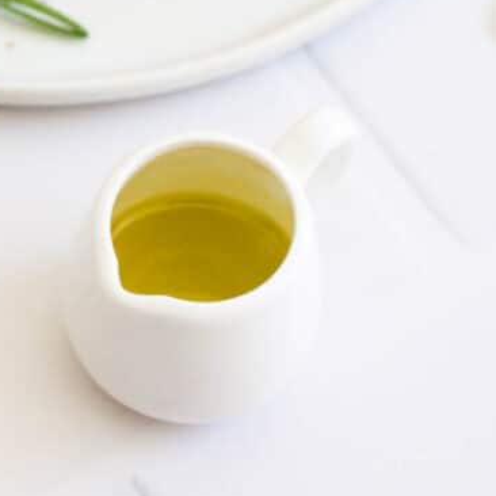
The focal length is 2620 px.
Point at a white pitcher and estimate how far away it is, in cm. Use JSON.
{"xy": [203, 332], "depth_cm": 48.6}
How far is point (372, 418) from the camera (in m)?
0.519
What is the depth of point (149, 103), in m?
0.570
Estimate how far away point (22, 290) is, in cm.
53.8
